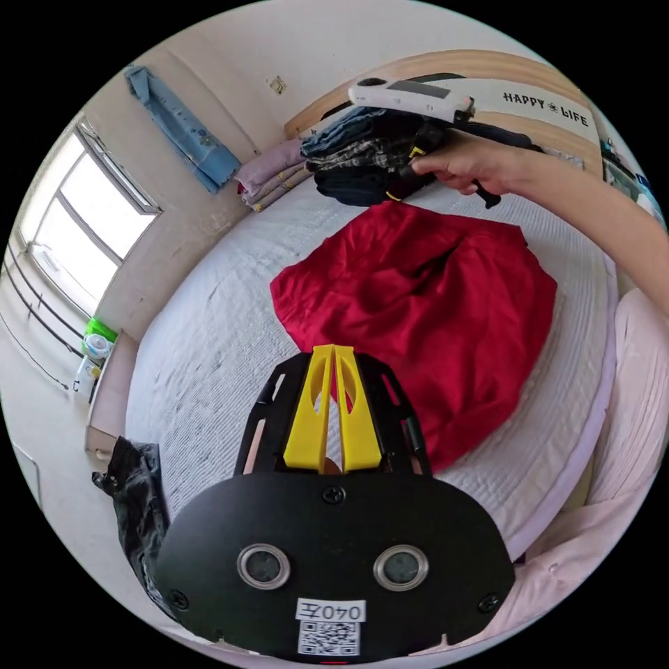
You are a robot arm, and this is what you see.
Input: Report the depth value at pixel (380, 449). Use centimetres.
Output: approximately 6.5 cm
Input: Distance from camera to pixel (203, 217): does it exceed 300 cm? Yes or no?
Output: no
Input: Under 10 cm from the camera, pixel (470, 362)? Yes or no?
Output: no
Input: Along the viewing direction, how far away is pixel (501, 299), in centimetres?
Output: approximately 21.2 cm
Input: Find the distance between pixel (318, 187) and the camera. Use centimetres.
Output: approximately 70.3 cm
